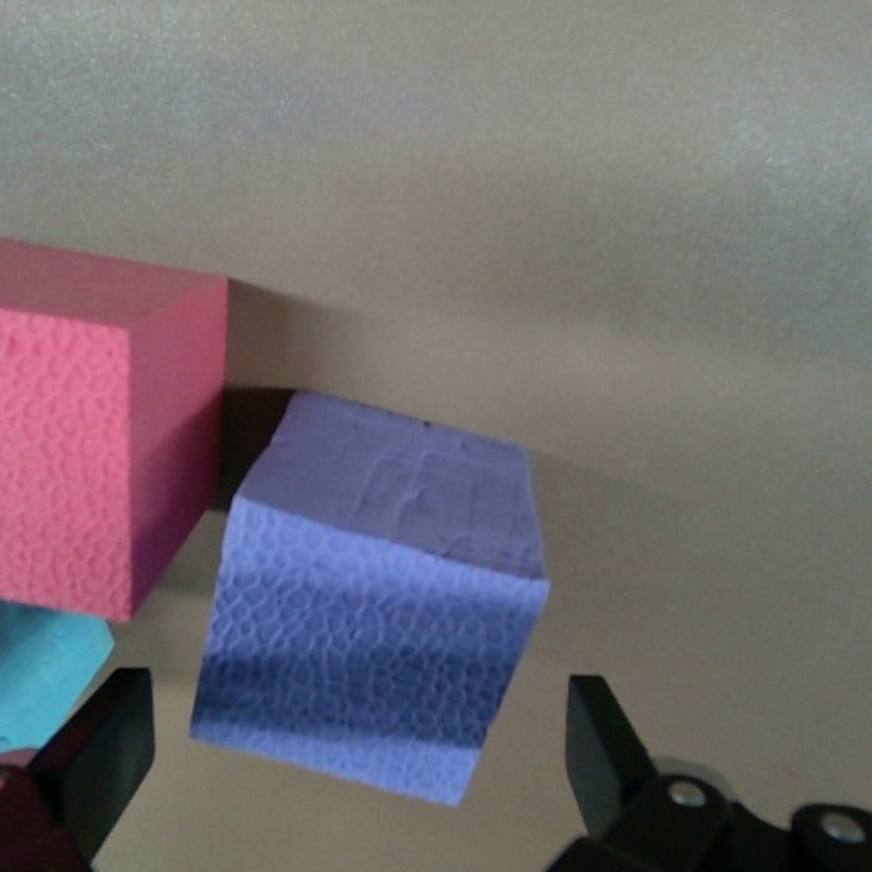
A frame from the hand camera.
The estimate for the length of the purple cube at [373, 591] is 0.082 m.
